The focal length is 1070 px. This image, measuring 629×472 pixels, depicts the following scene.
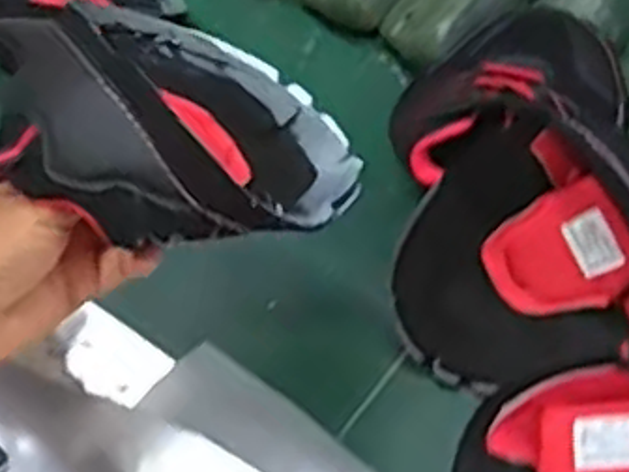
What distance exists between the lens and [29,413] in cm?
60.8

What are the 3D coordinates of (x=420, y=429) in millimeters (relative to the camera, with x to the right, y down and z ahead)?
(61, 109, 621)

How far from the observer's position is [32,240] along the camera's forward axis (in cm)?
46.6

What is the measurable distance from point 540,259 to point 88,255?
0.255 meters

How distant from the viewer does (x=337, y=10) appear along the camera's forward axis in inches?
30.87

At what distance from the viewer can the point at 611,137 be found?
0.639 metres

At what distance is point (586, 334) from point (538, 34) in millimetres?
201

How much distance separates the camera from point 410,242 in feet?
2.010

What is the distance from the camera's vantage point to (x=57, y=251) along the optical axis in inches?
18.91

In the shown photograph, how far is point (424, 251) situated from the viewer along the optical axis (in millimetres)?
617

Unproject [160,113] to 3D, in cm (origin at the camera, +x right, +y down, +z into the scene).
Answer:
(-7.2, -5.8, 51.1)

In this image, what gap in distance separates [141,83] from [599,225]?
10.43 inches

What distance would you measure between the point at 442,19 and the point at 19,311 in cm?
38.9

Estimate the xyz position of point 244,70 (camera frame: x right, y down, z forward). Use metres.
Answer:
(-0.037, -0.089, 0.572)

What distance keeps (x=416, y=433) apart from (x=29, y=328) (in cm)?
23.7

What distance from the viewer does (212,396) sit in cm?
61.1

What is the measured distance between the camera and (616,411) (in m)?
0.551
